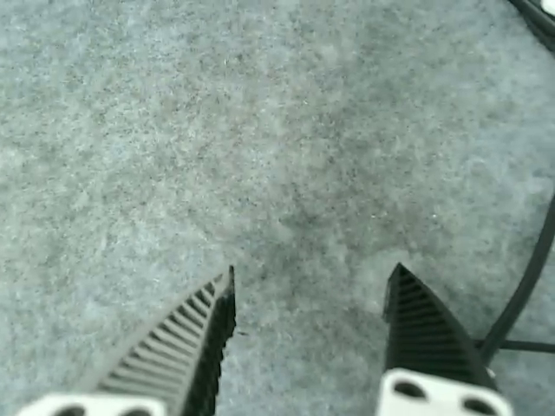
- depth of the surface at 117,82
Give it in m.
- Roughly 0.179 m.
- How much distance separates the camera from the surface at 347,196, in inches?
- Roughly 6.4 in.
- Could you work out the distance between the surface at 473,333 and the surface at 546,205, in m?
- Around 0.058 m.
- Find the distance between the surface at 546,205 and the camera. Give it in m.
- 0.155 m from the camera.
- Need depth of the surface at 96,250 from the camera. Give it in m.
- Close to 0.167 m.
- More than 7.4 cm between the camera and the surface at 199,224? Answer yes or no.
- Yes
